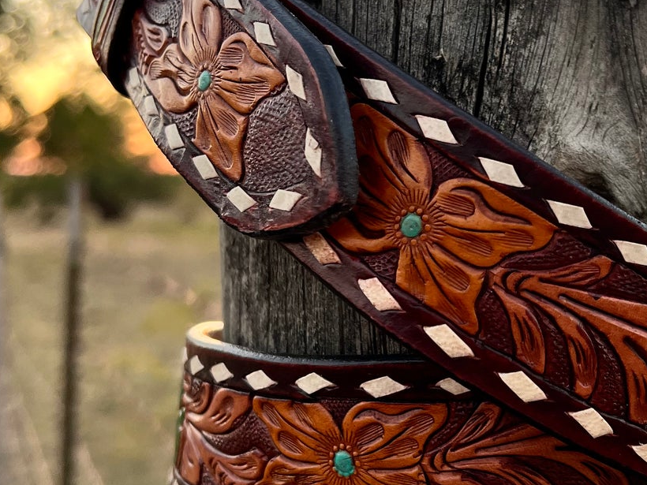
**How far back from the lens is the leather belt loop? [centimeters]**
27.4 cm

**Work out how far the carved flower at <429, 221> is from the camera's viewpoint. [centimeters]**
27.6 cm

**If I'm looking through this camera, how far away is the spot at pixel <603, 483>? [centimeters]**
28.1 cm

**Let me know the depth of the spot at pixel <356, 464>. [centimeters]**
28.5 cm

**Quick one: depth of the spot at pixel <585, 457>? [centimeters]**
28.0 cm

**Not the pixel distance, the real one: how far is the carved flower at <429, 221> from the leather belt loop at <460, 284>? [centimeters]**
1.4 cm

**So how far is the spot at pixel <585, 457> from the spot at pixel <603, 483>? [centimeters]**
0.7 cm

